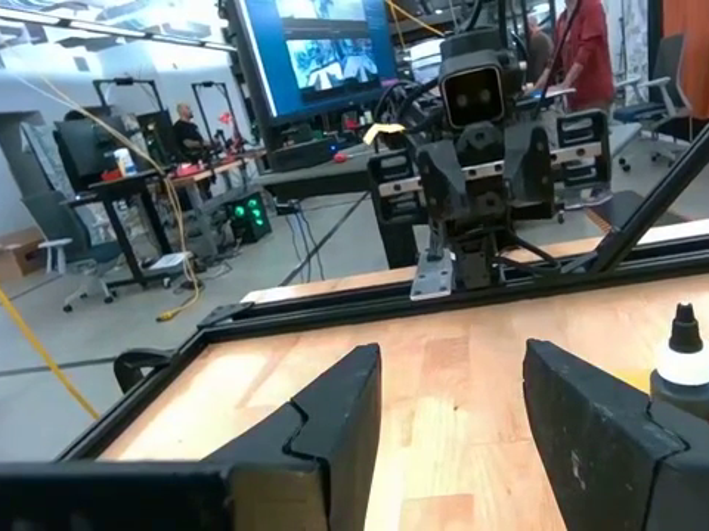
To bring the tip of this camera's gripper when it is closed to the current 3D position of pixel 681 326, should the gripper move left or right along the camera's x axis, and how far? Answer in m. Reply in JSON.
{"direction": "right", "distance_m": 0.144}

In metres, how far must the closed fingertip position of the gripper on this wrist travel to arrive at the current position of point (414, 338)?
0.430

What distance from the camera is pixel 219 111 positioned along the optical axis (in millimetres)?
5488

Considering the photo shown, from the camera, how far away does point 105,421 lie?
19.77 inches

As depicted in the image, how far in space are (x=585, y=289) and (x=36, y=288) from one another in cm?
595.5

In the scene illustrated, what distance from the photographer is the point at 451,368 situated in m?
0.455

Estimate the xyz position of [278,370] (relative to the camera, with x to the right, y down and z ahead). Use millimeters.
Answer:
(-83, 117, 539)

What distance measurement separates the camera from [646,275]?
20.16 inches

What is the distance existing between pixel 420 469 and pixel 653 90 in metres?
4.313

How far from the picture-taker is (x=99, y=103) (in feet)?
16.875

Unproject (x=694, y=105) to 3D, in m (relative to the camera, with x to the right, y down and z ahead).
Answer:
(2.560, -1.210, 3.331)

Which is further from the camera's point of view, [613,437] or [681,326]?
[681,326]

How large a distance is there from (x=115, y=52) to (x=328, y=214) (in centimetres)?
281.7

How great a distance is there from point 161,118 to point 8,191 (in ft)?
6.460

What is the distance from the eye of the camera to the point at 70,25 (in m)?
4.936

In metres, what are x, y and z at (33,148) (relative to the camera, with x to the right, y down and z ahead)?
(-3.215, -1.182, 5.146)

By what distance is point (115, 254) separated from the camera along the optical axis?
4898 mm

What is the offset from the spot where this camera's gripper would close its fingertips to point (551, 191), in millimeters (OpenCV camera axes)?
(127, -77, 239)

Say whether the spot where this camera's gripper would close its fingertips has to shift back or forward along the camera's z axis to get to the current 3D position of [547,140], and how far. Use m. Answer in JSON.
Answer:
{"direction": "forward", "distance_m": 0.230}

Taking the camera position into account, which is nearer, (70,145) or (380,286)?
(380,286)

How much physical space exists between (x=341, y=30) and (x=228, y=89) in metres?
4.579

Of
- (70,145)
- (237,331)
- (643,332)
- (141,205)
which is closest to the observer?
(643,332)

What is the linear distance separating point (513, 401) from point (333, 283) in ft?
1.378

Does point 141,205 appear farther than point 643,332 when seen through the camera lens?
Yes

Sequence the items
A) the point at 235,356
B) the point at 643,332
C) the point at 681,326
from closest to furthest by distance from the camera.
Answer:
the point at 681,326 → the point at 643,332 → the point at 235,356

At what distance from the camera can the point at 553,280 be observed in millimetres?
540

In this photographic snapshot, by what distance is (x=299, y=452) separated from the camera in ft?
0.197
